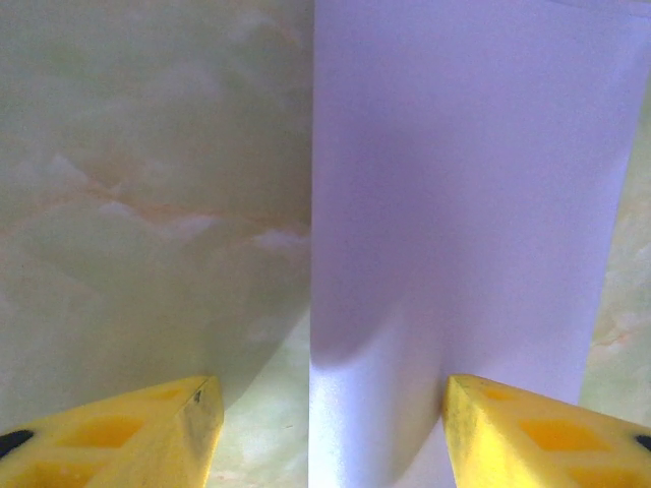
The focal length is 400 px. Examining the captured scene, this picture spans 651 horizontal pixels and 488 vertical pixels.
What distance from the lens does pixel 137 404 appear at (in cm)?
7.4

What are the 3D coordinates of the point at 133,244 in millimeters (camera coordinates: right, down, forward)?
(-38, 0, 79)

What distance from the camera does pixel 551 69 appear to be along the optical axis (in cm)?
9.2

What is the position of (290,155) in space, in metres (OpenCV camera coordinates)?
(-0.007, -0.018, 0.083)

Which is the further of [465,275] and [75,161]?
[465,275]

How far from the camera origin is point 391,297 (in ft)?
0.305

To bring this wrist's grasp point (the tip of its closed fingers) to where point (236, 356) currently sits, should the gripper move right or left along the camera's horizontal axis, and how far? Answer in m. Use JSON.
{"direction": "left", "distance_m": 0.022}

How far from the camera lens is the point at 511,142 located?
0.093 metres

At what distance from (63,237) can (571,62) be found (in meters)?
0.117

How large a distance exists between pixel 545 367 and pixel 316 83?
0.333 feet

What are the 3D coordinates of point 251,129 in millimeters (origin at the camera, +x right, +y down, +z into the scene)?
(-15, -23, 79)

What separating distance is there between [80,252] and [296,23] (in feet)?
0.199

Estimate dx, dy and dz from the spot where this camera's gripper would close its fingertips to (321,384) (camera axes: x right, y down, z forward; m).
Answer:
(-0.002, 0.005, 0.003)

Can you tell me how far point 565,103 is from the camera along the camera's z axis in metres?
0.095

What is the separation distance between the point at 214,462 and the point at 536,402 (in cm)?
7.5

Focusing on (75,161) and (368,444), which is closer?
(75,161)

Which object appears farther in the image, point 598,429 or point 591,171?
point 591,171

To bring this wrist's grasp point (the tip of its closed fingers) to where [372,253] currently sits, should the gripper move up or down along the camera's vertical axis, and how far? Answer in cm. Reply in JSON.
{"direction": "up", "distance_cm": 2.8}

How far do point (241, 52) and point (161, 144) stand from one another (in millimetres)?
23

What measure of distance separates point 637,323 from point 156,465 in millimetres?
140

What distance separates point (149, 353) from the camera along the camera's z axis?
86 millimetres

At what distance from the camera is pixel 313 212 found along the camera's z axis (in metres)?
0.087

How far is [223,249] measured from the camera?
0.276 ft

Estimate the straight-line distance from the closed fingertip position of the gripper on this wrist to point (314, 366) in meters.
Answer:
0.004

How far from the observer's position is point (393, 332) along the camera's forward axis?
95mm
